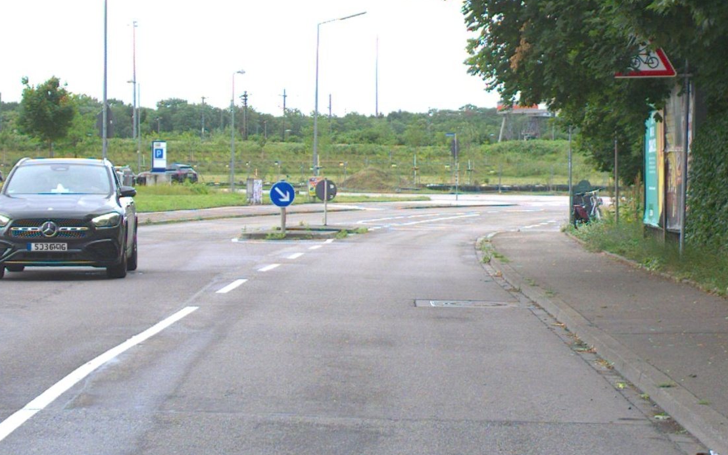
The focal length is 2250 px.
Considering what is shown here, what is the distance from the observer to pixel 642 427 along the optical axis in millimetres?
13296

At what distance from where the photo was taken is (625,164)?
53.5m

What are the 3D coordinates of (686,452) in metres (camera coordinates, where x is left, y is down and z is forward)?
(-1.73, 1.20, 12.09)

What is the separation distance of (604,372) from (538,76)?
576 inches

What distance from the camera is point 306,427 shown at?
41.7 feet

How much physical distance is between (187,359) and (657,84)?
53.1 ft

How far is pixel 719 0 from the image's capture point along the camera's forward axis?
666 inches

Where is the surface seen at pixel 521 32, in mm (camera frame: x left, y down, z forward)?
(-2163, -2661, 30883)

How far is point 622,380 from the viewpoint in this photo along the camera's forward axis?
1616 cm

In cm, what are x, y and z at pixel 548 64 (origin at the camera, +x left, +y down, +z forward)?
(-260, -229, 3169)

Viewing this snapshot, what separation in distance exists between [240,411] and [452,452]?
6.43 feet

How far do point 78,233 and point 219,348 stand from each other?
39.2 ft

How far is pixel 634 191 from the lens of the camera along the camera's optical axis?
50151 mm

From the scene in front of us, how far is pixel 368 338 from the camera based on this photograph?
63.4ft

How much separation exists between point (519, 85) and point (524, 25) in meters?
1.17

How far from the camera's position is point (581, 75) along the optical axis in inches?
1180

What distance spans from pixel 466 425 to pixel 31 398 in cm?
276

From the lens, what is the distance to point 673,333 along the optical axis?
762 inches
